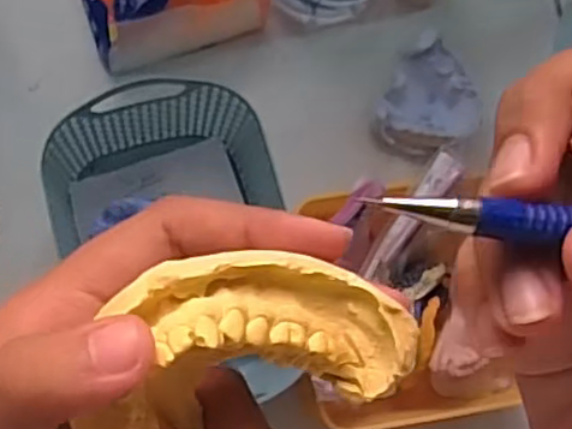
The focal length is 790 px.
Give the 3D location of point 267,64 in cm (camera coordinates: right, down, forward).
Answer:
(-1.3, -9.4, 51.1)

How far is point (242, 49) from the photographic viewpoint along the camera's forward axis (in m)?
0.504

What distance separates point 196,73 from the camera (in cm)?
49.2

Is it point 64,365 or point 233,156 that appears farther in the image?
point 233,156

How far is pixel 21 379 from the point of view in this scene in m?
0.140

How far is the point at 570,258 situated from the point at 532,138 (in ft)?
0.077

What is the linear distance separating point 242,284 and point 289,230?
18 millimetres

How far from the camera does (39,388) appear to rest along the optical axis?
0.462 feet

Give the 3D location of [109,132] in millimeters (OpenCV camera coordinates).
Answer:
(-104, -48, 468)

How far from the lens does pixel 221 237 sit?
0.598 ft

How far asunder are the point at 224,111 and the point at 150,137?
0.046 metres

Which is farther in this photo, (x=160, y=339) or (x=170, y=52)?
(x=170, y=52)

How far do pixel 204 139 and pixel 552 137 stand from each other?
1.149 ft

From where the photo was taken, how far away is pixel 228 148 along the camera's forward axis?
478 millimetres

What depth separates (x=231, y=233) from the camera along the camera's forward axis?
0.182 metres

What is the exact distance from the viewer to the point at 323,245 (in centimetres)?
18.6

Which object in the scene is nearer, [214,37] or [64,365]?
[64,365]

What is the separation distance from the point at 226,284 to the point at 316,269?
0.071 ft

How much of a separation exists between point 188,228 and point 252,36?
341 millimetres

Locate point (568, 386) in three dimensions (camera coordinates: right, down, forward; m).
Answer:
(0.066, 0.040, 0.184)

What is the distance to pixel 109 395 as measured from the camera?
145mm
